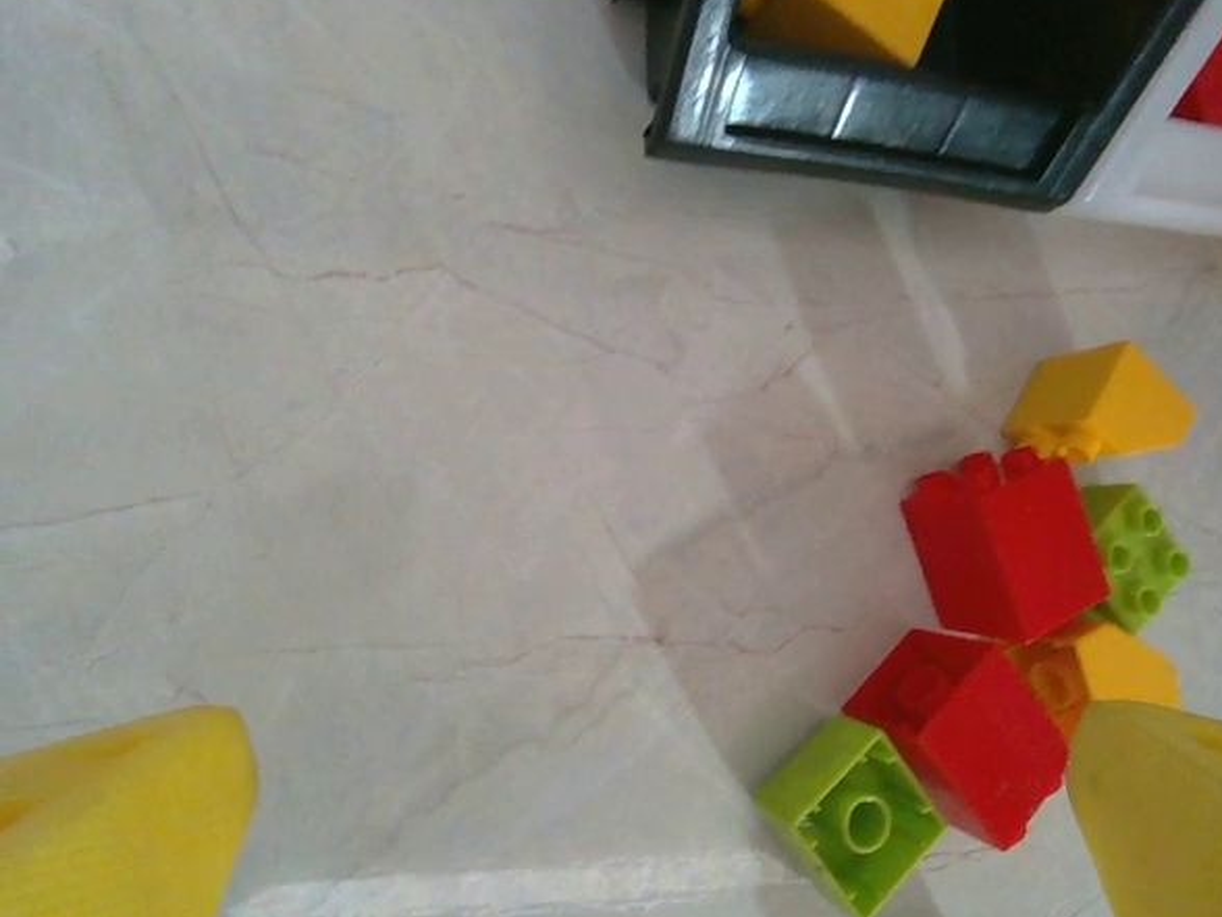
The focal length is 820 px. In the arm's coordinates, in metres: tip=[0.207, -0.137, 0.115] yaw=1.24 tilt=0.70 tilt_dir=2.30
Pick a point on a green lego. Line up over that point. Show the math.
Green lego: at (846, 805)
Where the gripper would land: (488, 653)
Error right in the image ≈ 0.080 m
Error up in the image ≈ -0.037 m
Image right, in the arm's axes = (cos(yaw), sin(yaw)) = (cos(1.24), sin(1.24)) = (0.325, 0.946)
Image up, in the arm's axes = (-sin(yaw), cos(yaw)) = (-0.946, 0.325)
Move = error right · image right + error up · image up = 0.080 · (0.325, 0.946) + (-0.037) · (-0.946, 0.325) = (0.061, 0.064) m
Goal = tip + move = (0.207, -0.137) + (0.061, 0.064) = (0.268, -0.073) m
Length of the move = √(0.061² + 0.064²) = 0.088 m
Lined up before moving (within 0.02 m)? 0.088 ≥ 0.02, so no
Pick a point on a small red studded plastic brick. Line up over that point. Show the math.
Small red studded plastic brick: at (981, 743)
Where the gripper would land: (488, 653)
Error right in the image ≈ 0.111 m
Error up in the image ≈ -0.023 m
Image right, in the arm's axes = (cos(yaw), sin(yaw)) = (cos(1.24), sin(1.24)) = (0.325, 0.946)
Image up, in the arm's axes = (-sin(yaw), cos(yaw)) = (-0.946, 0.325)
Move = error right · image right + error up · image up = 0.111 · (0.325, 0.946) + (-0.023) · (-0.946, 0.325) = (0.058, 0.098) m
Goal = tip + move = (0.207, -0.137) + (0.058, 0.098) = (0.265, -0.039) m
Length of the move = √(0.058² + 0.098²) = 0.114 m
Lined up before moving (within 0.02 m)? 0.114 ≥ 0.02, so no
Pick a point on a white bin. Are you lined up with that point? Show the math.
White bin: at (1171, 175)
Where the gripper would land: (488, 653)
Error right in the image ≈ 0.175 m
Error up in the image ≈ 0.124 m
Image right, in the arm's axes = (cos(yaw), sin(yaw)) = (cos(1.24), sin(1.24)) = (0.325, 0.946)
Image up, in the arm's axes = (-sin(yaw), cos(yaw)) = (-0.946, 0.325)
Move = error right · image right + error up · image up = 0.175 · (0.325, 0.946) + 0.124 · (-0.946, 0.325) = (-0.060, 0.206) m
Goal = tip + move = (0.207, -0.137) + (-0.060, 0.206) = (0.147, 0.069) m
Length of the move = √((-0.060)² + 0.206²) = 0.215 m
Lined up (within 0.02 m)? 0.215 ≥ 0.02, so no
